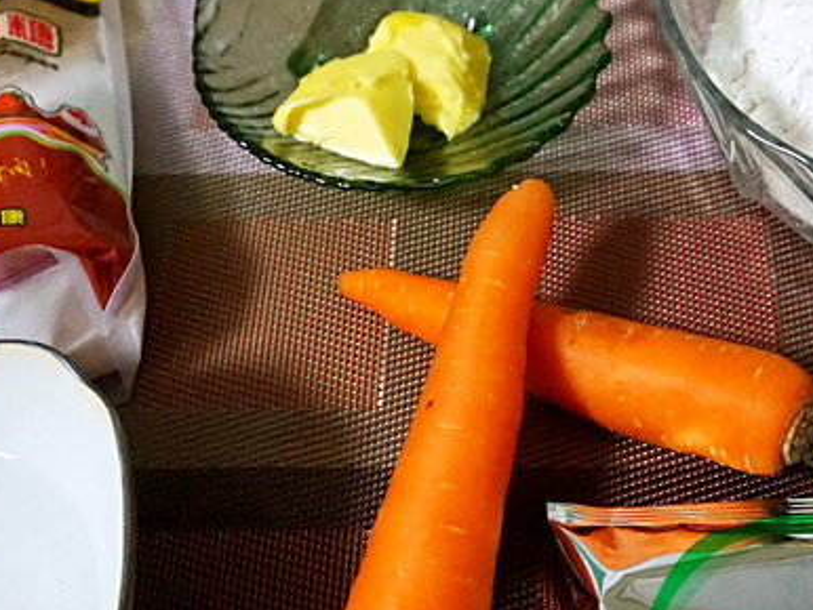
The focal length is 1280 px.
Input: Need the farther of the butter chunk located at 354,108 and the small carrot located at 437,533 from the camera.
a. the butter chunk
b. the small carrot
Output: a
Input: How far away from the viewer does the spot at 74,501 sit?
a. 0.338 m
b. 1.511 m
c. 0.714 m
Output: a
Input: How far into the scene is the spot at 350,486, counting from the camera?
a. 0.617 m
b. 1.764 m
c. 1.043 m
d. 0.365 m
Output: d
